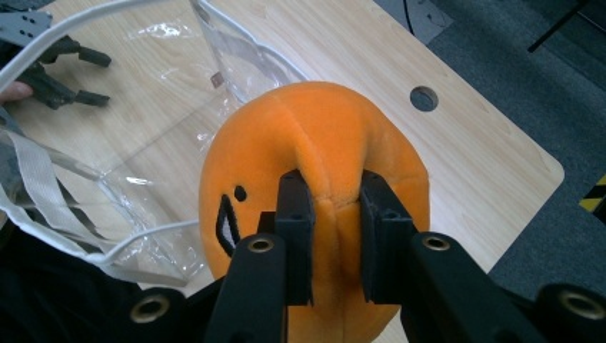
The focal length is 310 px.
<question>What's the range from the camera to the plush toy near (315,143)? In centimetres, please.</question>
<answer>~9.3cm</answer>
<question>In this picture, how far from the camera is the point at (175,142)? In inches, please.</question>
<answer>~18.6in</answer>
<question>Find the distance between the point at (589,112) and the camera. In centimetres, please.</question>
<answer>~130.5cm</answer>
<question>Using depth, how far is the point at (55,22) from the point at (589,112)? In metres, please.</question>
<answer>~1.810m</answer>
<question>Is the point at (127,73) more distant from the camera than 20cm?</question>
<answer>yes</answer>
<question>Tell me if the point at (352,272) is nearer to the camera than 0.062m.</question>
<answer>no</answer>
